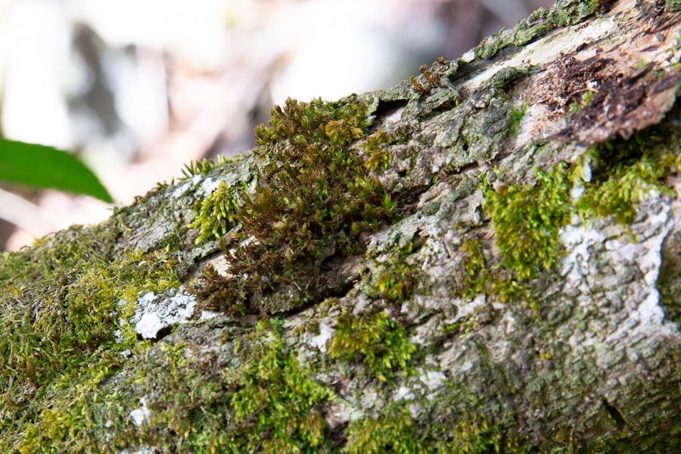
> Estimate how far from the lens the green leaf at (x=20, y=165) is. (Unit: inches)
Around 11.6 in.
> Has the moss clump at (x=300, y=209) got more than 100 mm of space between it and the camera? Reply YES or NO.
YES.
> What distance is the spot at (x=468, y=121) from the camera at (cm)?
Around 18.5 cm.
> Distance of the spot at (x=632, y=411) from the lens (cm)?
Around 16.6 cm.
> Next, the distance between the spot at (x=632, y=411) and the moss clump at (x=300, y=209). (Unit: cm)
Around 9.1 cm.
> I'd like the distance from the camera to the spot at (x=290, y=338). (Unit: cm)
Around 17.8 cm.
